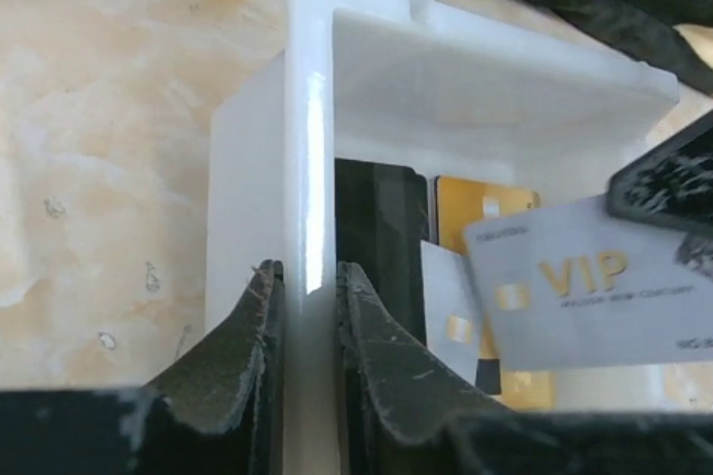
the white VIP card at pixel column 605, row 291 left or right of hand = right
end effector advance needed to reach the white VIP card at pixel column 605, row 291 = 22 mm
